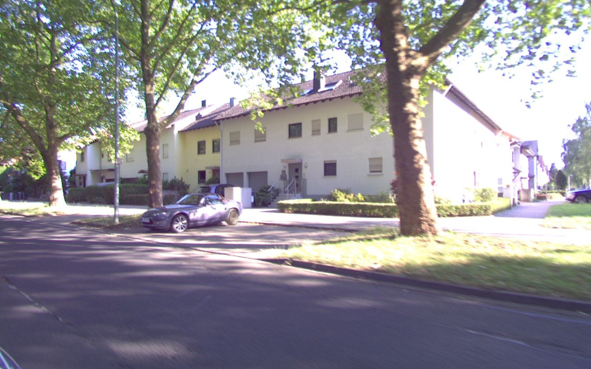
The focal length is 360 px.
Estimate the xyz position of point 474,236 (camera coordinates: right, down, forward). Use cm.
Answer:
(460, 129, 929)

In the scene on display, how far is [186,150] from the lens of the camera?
1356 inches

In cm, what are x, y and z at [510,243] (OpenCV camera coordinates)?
(465, 124, 785)

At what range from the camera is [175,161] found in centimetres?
3380

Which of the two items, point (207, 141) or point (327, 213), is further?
point (207, 141)

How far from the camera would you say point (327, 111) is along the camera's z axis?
23.1 m

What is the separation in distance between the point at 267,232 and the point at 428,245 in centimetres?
584

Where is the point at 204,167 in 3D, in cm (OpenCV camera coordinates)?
(-847, -154, 3283)

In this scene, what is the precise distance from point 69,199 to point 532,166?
73673mm

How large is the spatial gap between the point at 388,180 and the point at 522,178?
3601cm

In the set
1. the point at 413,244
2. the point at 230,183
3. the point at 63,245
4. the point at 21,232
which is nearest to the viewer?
the point at 413,244

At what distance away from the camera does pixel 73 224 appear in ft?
48.8

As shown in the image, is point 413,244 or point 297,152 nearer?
point 413,244

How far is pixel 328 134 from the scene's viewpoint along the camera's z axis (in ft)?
75.5

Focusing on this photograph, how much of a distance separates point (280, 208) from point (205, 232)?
10.9 m

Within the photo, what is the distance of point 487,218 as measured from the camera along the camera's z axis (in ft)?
49.8

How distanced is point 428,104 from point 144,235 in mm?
15509

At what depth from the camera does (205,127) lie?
31367 mm

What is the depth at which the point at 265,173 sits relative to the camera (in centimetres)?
2667

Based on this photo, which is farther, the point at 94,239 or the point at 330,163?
the point at 330,163

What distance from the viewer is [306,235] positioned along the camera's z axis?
10.7 metres

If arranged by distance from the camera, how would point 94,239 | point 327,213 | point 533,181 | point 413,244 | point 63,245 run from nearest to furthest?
1. point 413,244
2. point 63,245
3. point 94,239
4. point 327,213
5. point 533,181

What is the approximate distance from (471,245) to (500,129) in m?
31.2
